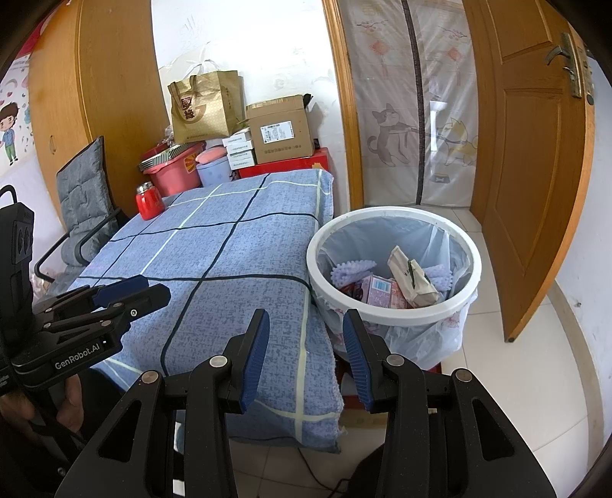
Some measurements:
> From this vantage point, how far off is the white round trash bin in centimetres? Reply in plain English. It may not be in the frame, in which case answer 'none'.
Roughly 21.8 centimeters from the viewpoint.
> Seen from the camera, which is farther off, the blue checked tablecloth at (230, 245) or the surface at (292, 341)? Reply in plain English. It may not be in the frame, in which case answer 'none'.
The blue checked tablecloth at (230, 245) is further.
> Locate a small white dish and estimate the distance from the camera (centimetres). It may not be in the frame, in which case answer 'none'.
none
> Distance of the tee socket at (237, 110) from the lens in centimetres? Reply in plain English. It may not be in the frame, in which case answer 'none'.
none
